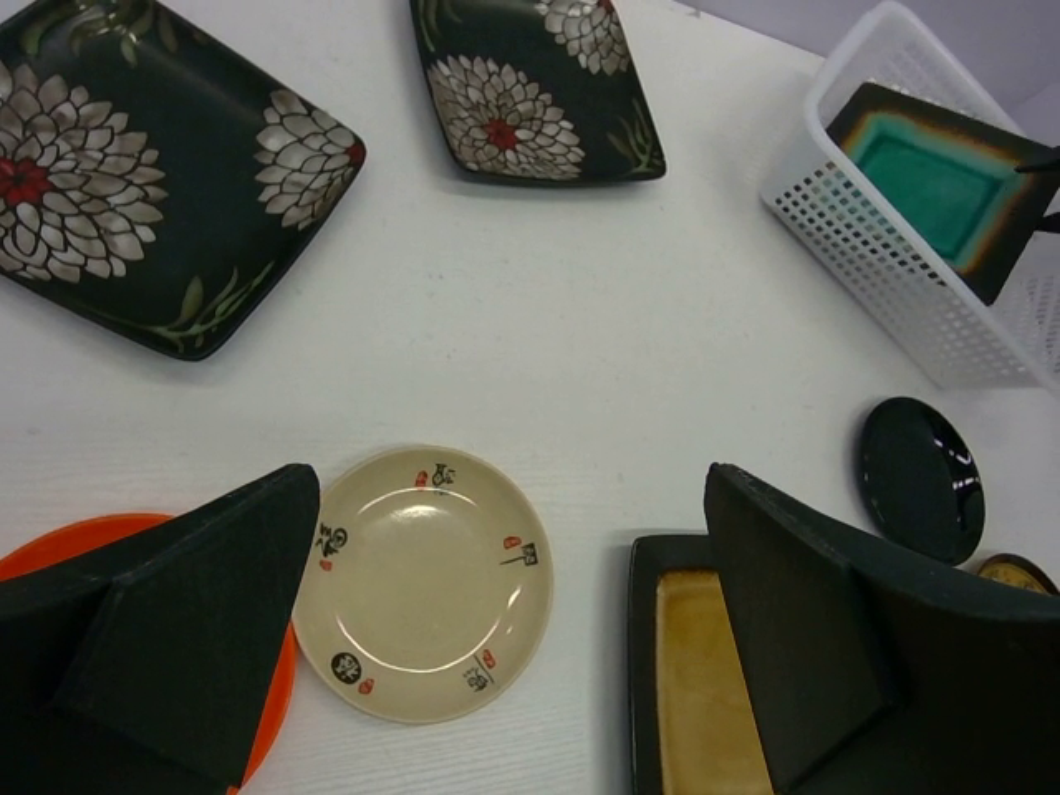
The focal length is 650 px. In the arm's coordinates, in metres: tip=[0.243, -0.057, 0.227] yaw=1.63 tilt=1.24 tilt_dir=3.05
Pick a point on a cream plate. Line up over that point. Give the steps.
Cream plate: pixel (423, 580)
Spot straight below the gripper: (350, 562)
Offset right in the picture ~ 0.042 m
Offset up in the picture ~ -0.008 m
Picture right, in the arm's axes = (cos(yaw), sin(yaw)) = (cos(1.63), sin(1.63)) = (-0.059, 0.998)
Picture up, in the arm's axes = (-sin(yaw), cos(yaw)) = (-0.998, -0.059)
Move = offset right * picture right + offset up * picture up = 0.042 * (-0.059, 0.998) + (-0.008) * (-0.998, -0.059) = (0.006, 0.042) m
Target = tip + move = (0.243, -0.057) + (0.006, 0.042) = (0.249, -0.015) m
Length of the move = sqrt(0.006**2 + 0.042**2) = 0.042 m
Lined up to begin with (within 0.02 m)? 0.042 >= 0.02, so no
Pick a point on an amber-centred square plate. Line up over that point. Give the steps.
Amber-centred square plate: pixel (696, 671)
Spot straight below the gripper: (350, 562)
Offset right in the picture ~ 0.229 m
Offset up in the picture ~ -0.064 m
Picture right, in the arm's axes = (cos(yaw), sin(yaw)) = (cos(1.63), sin(1.63)) = (-0.059, 0.998)
Picture up, in the arm's axes = (-sin(yaw), cos(yaw)) = (-0.998, -0.059)
Move = offset right * picture right + offset up * picture up = 0.229 * (-0.059, 0.998) + (-0.064) * (-0.998, -0.059) = (0.050, 0.232) m
Target = tip + move = (0.243, -0.057) + (0.050, 0.232) = (0.293, 0.175) m
Length of the move = sqrt(0.050**2 + 0.232**2) = 0.237 m
Lined up to begin with (within 0.02 m)? 0.237 >= 0.02, so no
